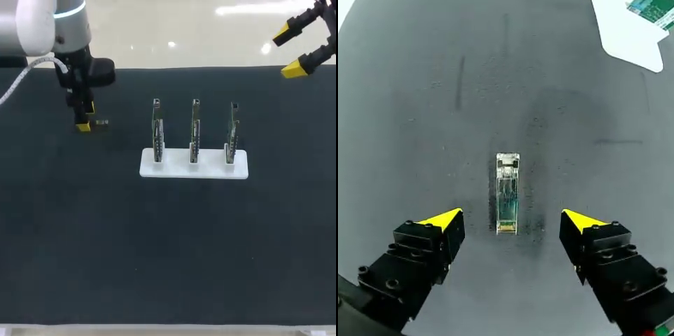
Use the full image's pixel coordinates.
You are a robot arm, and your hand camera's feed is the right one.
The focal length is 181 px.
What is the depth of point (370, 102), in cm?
11.3
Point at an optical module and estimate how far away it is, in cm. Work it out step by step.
Position in the image: (508, 206)
Edges: (495, 193), (518, 193)
Size in the image = 518 - 495 = 23 px
Real size ≈ 1.5 cm
Depth = focal length × real size / size in the image = 181 × 1.5 / 23 = 11.8 cm
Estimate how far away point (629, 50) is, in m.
0.132
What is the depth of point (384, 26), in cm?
11.5
